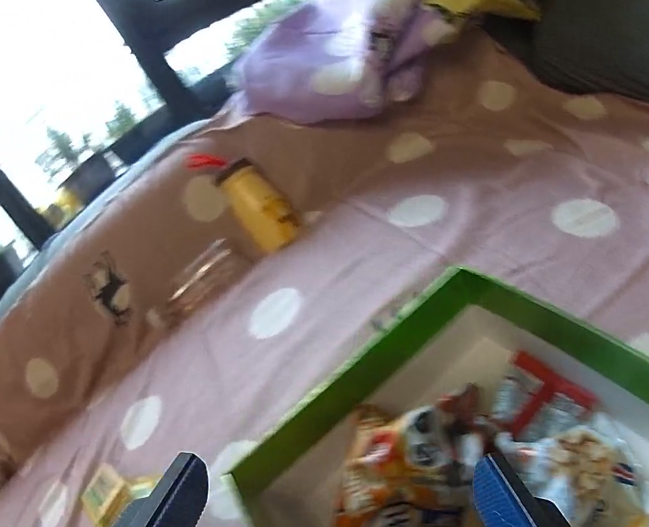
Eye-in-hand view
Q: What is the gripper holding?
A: Nothing
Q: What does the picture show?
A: A tilted view from a gripper over a pink polka-dot cloth, with a green-rimmed box of snack packets and a few small items lying around.
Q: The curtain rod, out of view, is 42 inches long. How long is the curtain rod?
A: The curtain rod is 42 inches long.
Q: What's the camera depth reading for the heaped snack bags at (x=412, y=492)?
A: 17.9 centimetres.
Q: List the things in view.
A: There is a green-rimmed box, snack packets, a yellow bottle-like item with a red tip, a clear plastic item, a small yellow item, a purple bundle of fabric, polka-dot cloth and a window.
Q: distance camera the spot at (x=265, y=220)
A: I'd say 55.6 centimetres.
